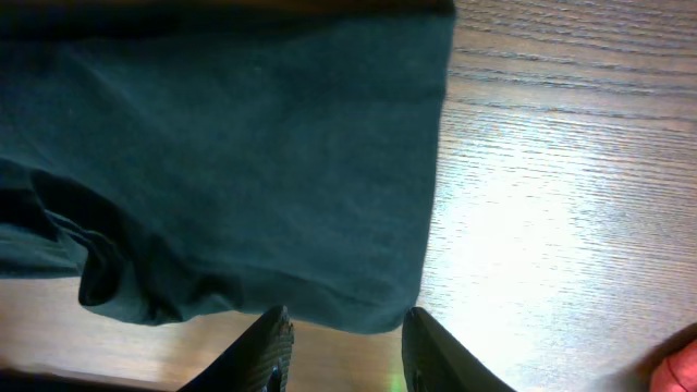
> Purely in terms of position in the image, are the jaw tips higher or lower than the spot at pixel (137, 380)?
Higher.
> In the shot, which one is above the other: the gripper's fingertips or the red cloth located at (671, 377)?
The gripper's fingertips.
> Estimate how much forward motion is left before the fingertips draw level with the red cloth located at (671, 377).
About 0.090 m.
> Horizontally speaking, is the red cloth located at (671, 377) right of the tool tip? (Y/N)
Y.
